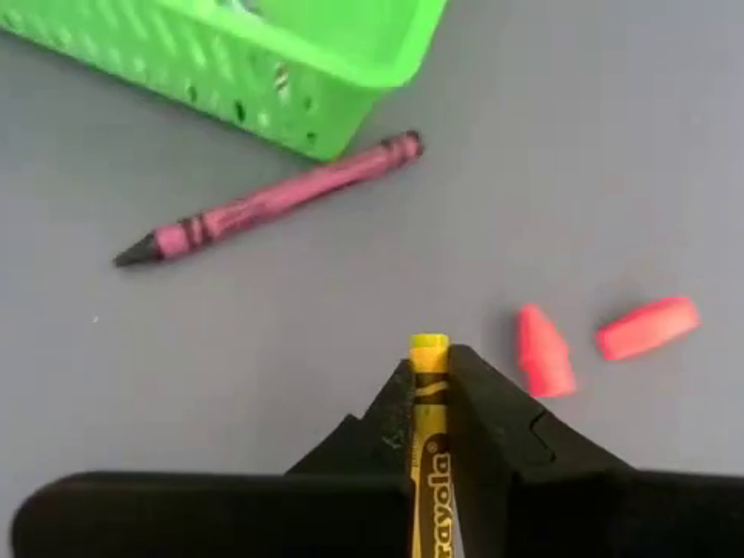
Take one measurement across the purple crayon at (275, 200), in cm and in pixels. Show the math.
Real span ≈ 9.1 cm
Endpoints: (114, 263), (421, 144)
Span in the image = √((421 − 114)² + (263 − 144)²) = 329 px
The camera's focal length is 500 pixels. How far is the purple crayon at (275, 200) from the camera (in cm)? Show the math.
Depth = focal length × real span / span in the image = 500 × 9.1 / 329 = 13.8 cm
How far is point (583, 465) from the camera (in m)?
0.060
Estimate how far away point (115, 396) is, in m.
0.125
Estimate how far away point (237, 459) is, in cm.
12.4
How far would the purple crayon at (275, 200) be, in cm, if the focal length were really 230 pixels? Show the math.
Depth = focal length × real span / span in the image = 230 × 9.1 / 329 = 6.4 cm
